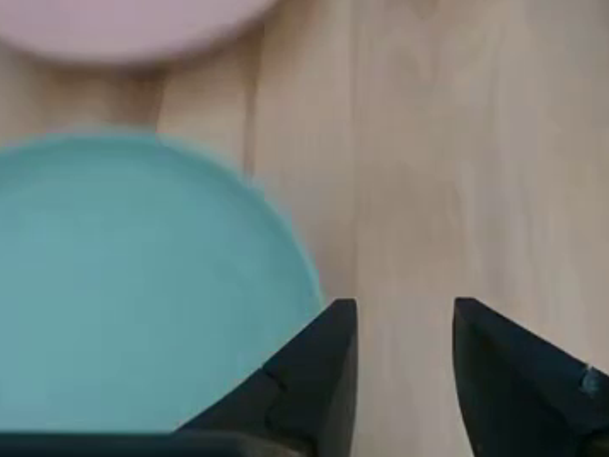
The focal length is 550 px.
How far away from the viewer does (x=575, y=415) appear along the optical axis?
60mm

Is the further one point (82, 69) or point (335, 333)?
point (82, 69)

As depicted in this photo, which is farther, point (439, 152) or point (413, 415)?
point (439, 152)

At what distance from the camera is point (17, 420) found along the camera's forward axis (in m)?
0.218

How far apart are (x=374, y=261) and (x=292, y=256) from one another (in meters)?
0.034

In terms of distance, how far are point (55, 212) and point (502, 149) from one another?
204 mm

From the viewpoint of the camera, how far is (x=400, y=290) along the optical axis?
22.4 cm

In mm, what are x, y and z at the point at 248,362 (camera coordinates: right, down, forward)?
(-21, 51, 215)

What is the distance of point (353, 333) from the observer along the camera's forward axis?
8.9cm

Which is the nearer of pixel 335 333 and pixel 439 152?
pixel 335 333

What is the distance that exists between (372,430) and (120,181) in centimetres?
15.4

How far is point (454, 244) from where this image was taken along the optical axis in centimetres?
23.0

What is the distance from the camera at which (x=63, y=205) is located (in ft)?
0.837

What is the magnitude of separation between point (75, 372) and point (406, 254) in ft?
0.460

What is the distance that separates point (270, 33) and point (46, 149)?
123 millimetres

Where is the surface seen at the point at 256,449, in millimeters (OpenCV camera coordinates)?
(-3, 14, 36)

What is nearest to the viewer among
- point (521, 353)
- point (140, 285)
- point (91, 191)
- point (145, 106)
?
point (521, 353)

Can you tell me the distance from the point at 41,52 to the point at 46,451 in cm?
29.5

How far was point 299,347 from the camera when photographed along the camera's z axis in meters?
0.082

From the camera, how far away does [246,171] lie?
25.6 centimetres

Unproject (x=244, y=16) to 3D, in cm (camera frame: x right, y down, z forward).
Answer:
(-3.0, -10.9, 28.4)

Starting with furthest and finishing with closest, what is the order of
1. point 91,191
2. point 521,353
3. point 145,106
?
point 145,106 > point 91,191 > point 521,353

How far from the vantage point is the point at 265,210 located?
0.774ft
